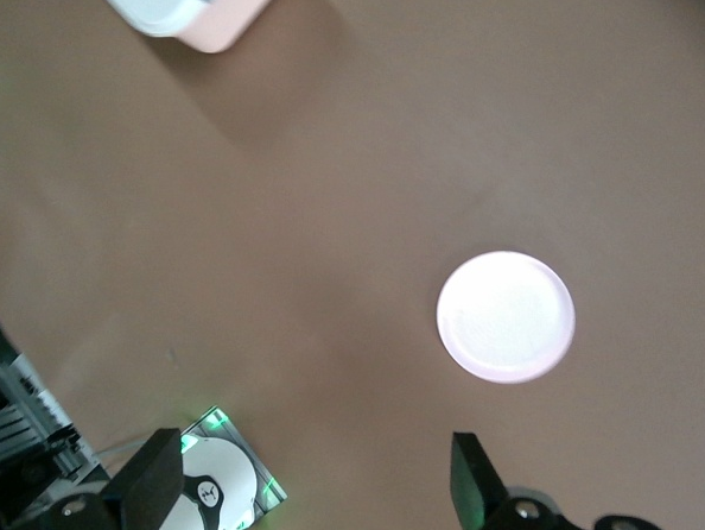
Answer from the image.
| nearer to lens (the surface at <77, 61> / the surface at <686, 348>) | surface at <686, 348> |
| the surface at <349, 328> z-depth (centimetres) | 71.6 |
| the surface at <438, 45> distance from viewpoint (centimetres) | 67.0 |
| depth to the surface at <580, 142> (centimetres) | 63.2 |
